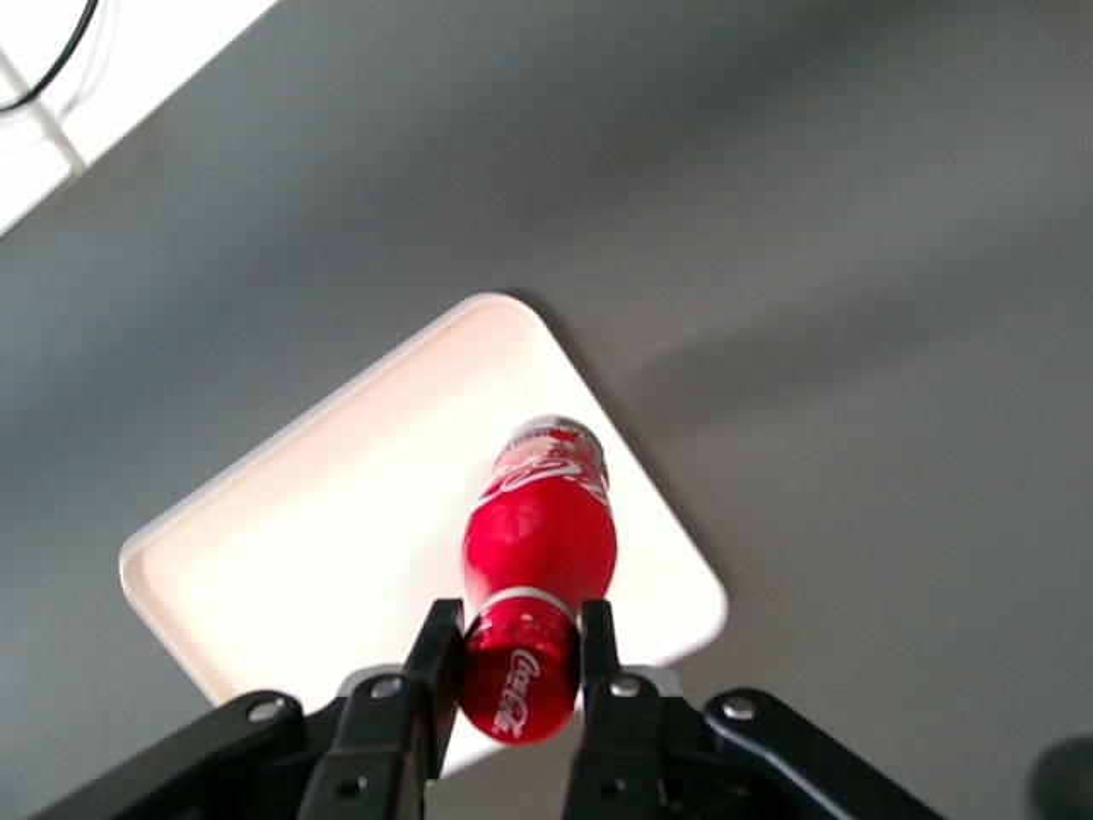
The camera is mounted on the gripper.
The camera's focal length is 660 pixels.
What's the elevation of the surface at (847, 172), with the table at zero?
0.0 cm
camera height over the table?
39.2 cm
